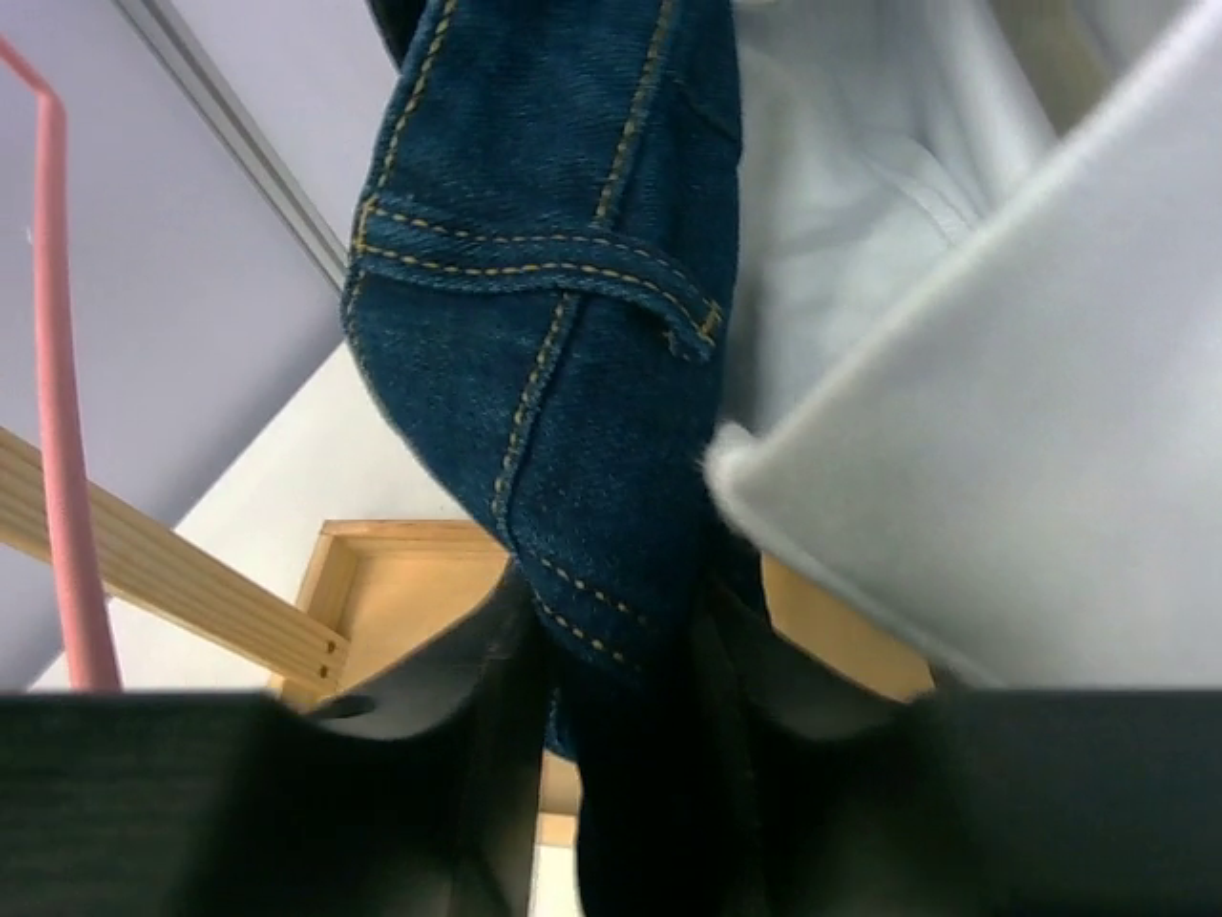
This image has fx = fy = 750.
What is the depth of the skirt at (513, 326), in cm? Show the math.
Physical span ≈ 6.1 cm
Edge pixels: (343, 310), (719, 346)
Apparent span = sqrt((719 - 343)^2 + (346 - 310)^2) = 378 px
Distance = focal length * physical span / apparent span = 750 * 6.1 / 378 = 12.1 cm
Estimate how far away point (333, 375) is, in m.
0.841
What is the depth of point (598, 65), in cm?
12.3
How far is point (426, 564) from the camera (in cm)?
67.3
